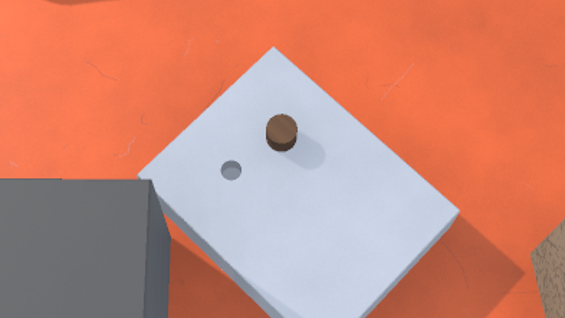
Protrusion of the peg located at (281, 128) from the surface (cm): 1.1 cm
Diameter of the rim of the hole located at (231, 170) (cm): 0.9 cm
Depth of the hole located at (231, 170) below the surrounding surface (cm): 1.0 cm
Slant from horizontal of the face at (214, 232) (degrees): 0°
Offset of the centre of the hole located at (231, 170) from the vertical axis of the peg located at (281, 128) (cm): 2.6 cm
